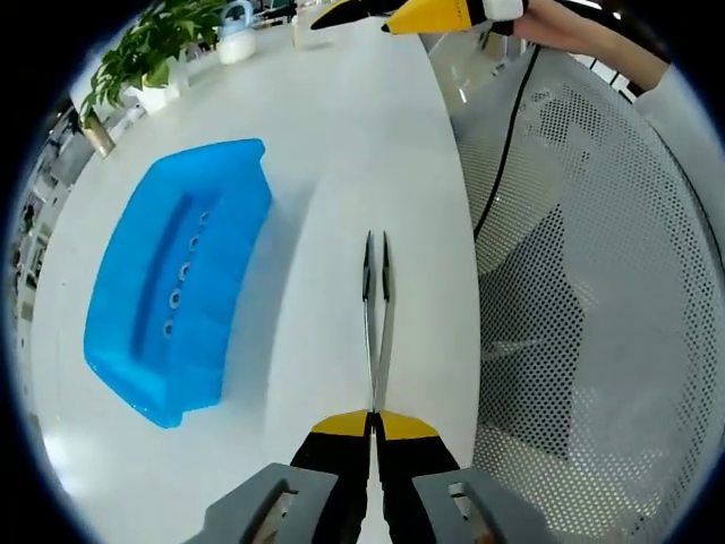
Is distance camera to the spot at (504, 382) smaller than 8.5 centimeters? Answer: No.
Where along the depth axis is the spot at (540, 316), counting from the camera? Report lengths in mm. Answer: The depth is 142 millimeters.
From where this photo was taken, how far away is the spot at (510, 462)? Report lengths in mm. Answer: It's roughly 114 millimeters from the lens.
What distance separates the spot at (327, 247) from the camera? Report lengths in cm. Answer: It's 15.4 centimeters away.
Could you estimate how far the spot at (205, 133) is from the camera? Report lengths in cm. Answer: 19.2 centimeters or so.
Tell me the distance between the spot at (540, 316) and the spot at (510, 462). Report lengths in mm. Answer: ~106 millimeters
